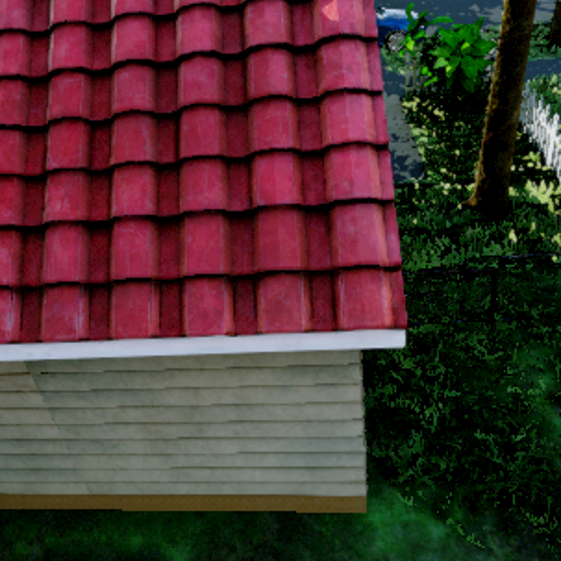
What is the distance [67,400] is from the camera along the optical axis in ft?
18.8

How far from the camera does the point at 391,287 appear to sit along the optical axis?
13.9 feet

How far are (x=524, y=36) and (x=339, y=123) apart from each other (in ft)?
17.3

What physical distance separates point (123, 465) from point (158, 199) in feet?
10.8

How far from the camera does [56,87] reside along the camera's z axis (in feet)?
14.8

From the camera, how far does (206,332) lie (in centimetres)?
422

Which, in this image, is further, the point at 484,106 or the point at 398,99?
the point at 398,99

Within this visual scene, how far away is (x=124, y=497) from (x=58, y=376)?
6.69ft

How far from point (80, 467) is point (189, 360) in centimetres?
219

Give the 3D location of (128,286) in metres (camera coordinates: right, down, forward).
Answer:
(-1.13, 0.02, 4.32)

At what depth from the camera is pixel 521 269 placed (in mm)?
9296

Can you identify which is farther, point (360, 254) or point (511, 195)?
point (511, 195)

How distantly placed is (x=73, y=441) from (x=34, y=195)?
9.30 ft

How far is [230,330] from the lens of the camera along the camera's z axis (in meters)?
4.27

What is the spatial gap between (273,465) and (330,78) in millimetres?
3894

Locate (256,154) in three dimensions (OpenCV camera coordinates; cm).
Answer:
(-19, -96, 434)

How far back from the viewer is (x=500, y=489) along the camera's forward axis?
272 inches

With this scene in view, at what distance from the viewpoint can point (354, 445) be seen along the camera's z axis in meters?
6.00

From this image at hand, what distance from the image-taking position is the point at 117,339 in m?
4.31

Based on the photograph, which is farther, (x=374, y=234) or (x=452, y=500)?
(x=452, y=500)

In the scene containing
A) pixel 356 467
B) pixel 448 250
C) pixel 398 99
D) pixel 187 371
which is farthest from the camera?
pixel 398 99

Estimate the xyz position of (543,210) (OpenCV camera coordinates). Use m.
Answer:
(4.37, -1.27, 10.36)

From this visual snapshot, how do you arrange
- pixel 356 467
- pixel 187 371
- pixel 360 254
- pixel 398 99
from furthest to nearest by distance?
pixel 398 99
pixel 356 467
pixel 187 371
pixel 360 254
